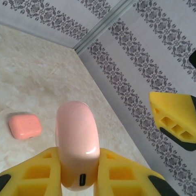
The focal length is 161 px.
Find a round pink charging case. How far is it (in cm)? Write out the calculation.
Pixel: (75, 139)
Edges: (57, 147), (99, 142)
Apparent size = sqrt((99 - 57)**2 + (147 - 142)**2) = 42 px
Real size ~ 2.0 cm
Depth = focal length * real size / apparent size = 161 * 2.0 / 42 = 7.7 cm
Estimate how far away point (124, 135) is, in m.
0.620
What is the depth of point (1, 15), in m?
0.451
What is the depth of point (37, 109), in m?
0.354
